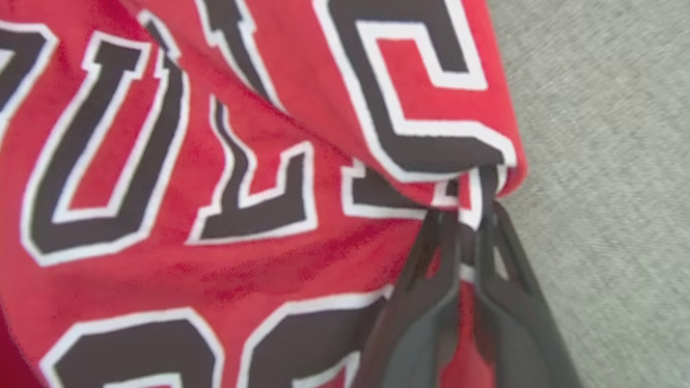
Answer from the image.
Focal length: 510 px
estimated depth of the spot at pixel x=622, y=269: 4.6 inches
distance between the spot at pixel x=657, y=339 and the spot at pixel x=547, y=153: 2.1 inches
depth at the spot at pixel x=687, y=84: 4.7 inches
